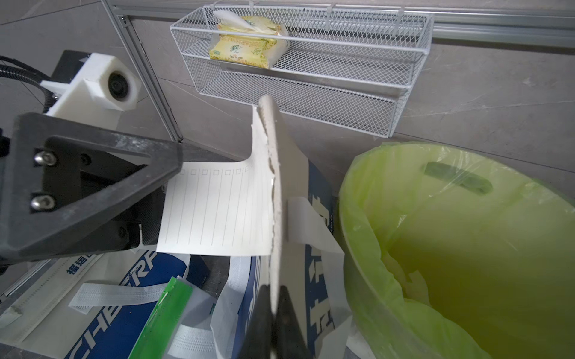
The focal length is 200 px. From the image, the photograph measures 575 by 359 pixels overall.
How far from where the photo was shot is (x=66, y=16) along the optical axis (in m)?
0.502

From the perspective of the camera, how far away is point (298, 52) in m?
0.359

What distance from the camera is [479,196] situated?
28.4 cm

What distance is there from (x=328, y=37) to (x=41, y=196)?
0.408 meters

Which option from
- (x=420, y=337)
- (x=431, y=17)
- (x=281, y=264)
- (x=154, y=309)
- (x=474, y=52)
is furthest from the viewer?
(x=474, y=52)

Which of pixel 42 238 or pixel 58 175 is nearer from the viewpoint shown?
pixel 42 238

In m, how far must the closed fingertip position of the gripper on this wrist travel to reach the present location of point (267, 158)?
0.060

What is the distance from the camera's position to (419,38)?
0.295 metres

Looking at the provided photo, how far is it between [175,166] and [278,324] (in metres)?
0.077

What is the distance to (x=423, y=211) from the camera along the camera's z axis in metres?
0.326

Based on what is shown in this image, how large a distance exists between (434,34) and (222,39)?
0.332 m

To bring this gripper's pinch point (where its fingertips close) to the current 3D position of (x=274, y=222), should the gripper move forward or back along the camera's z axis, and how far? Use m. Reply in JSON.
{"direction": "back", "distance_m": 0.018}

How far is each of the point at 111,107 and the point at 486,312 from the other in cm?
48.0

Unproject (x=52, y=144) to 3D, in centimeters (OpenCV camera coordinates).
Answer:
(-10.6, -1.6, 9.5)

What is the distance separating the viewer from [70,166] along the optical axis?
0.350ft

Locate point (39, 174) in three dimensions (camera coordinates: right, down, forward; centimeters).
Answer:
(-11.1, -0.3, 9.3)

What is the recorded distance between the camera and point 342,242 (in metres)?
0.217

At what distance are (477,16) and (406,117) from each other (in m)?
0.158

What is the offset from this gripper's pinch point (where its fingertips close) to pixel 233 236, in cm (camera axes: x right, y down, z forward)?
(-2.4, -2.2, 1.4)

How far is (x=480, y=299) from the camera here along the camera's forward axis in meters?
0.283

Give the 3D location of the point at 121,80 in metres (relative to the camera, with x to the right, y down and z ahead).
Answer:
(-0.122, -0.073, 0.158)

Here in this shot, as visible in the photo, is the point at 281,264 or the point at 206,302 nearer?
the point at 281,264

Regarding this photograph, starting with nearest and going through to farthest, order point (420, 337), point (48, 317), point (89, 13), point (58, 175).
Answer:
point (58, 175)
point (420, 337)
point (48, 317)
point (89, 13)

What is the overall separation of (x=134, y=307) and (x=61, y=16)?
66.8cm

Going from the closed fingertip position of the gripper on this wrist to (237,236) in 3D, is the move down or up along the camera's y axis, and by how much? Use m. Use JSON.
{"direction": "up", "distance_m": 0.022}

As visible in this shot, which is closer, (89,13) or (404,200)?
(404,200)

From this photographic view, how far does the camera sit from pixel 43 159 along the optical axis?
9.3 cm
